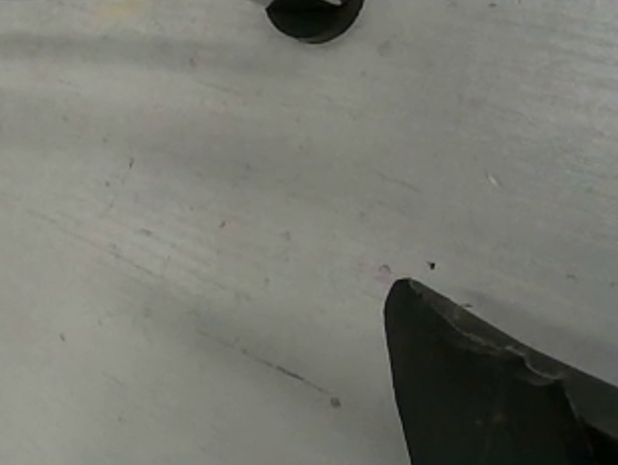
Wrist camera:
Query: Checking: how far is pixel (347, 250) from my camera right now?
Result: approximately 189 millimetres
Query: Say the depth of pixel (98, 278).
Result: approximately 225 millimetres
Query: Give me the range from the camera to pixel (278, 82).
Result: approximately 196 millimetres
